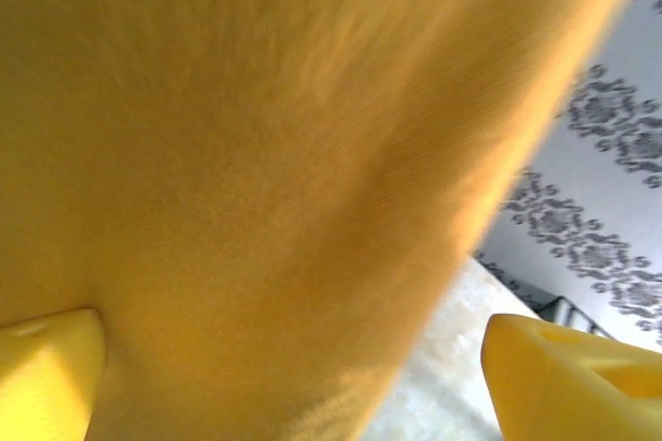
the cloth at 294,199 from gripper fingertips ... 1.2 inches.
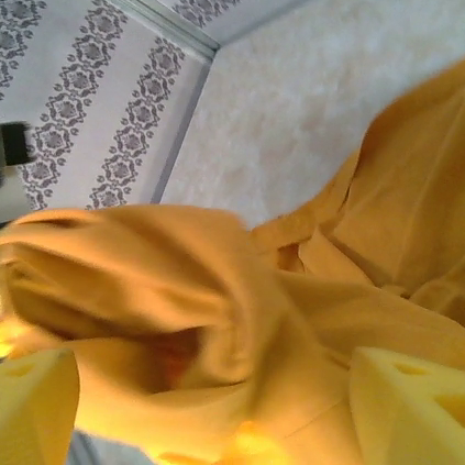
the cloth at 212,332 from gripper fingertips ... 1.9 inches.
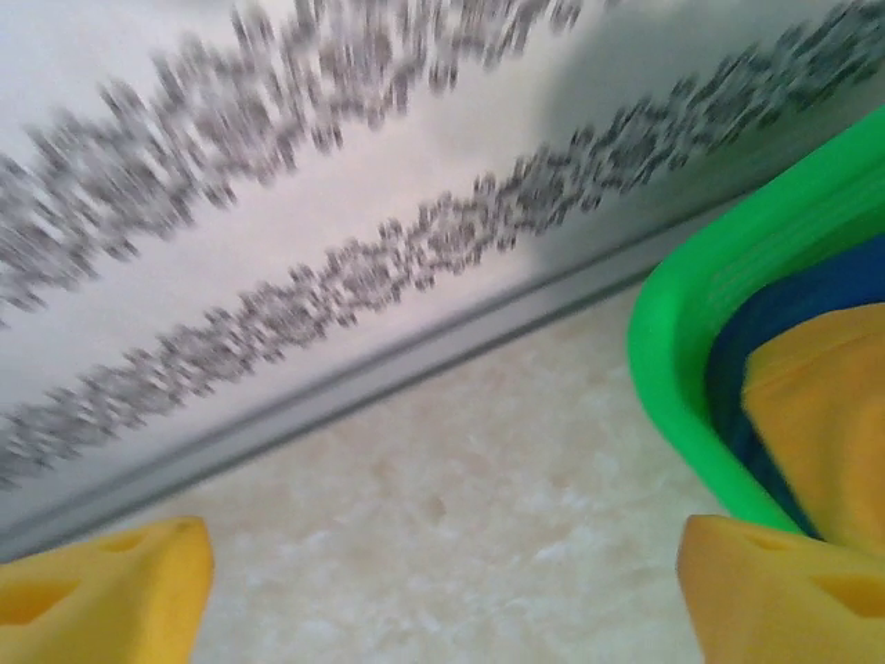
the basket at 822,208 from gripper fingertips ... 10.6 inches.
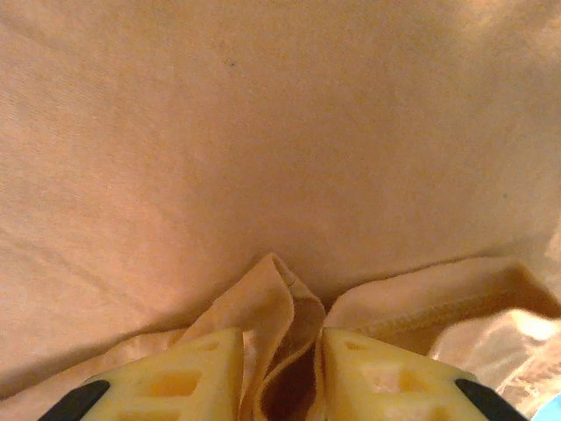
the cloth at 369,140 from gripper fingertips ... 2.4 inches.
